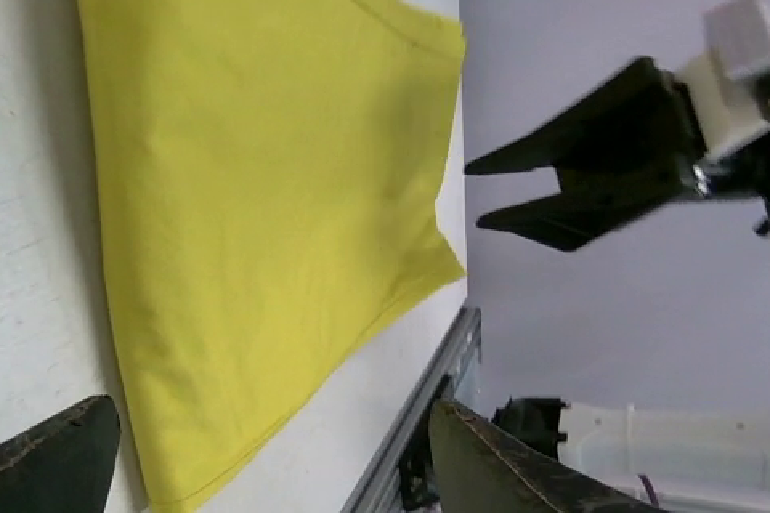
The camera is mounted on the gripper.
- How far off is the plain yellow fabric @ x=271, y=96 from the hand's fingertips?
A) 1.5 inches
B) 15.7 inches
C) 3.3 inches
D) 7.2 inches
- D
